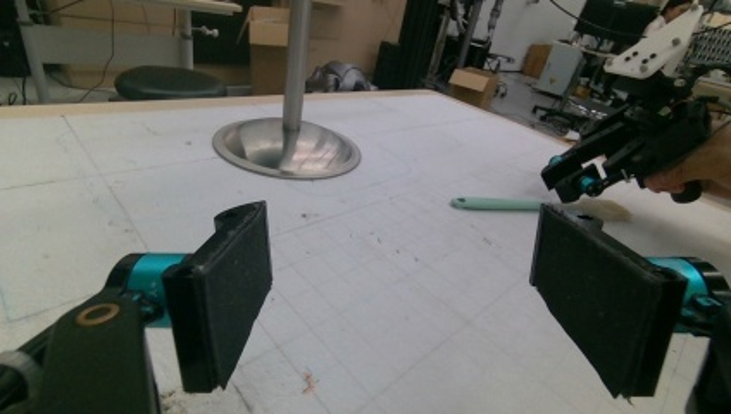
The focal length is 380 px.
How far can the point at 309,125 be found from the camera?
43.1cm

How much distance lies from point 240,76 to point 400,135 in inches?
98.07

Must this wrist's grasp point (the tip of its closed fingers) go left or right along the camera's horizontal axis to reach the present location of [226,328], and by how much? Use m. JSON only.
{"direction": "left", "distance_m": 0.036}

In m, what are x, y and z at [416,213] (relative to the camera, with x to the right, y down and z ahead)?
(0.043, 0.005, 0.320)

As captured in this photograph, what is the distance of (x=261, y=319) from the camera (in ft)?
0.635

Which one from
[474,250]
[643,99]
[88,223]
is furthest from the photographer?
[643,99]

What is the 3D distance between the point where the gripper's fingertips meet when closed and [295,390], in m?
0.098

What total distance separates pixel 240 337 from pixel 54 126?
14.63 inches

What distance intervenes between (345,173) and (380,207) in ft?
0.203

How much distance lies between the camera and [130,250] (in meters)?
0.219

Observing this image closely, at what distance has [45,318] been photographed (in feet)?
0.563

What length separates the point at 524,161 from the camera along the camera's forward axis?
1.606ft

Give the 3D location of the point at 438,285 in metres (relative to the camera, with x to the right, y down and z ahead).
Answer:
(0.048, 0.051, 0.244)

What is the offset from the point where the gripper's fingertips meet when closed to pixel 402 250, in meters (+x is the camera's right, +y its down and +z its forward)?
(0.017, 0.024, 0.155)

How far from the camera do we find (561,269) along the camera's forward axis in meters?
0.091

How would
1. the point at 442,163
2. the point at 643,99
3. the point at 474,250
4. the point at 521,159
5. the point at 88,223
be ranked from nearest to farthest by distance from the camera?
the point at 88,223 < the point at 474,250 < the point at 643,99 < the point at 442,163 < the point at 521,159

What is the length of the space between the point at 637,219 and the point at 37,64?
2.073m

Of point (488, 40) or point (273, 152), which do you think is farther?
point (488, 40)

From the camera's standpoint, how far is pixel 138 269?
7.4 centimetres

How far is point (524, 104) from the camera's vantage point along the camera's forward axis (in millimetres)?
3751

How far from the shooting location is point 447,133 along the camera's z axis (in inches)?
20.84

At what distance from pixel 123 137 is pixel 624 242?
1.551 feet

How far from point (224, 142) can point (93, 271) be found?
0.189 m

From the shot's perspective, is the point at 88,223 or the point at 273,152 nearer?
the point at 88,223

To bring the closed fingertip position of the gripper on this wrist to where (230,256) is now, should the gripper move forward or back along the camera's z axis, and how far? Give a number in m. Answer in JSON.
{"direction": "back", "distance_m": 0.039}

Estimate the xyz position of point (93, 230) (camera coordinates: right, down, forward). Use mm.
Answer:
(-166, 14, 227)

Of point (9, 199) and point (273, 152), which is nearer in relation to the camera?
point (9, 199)
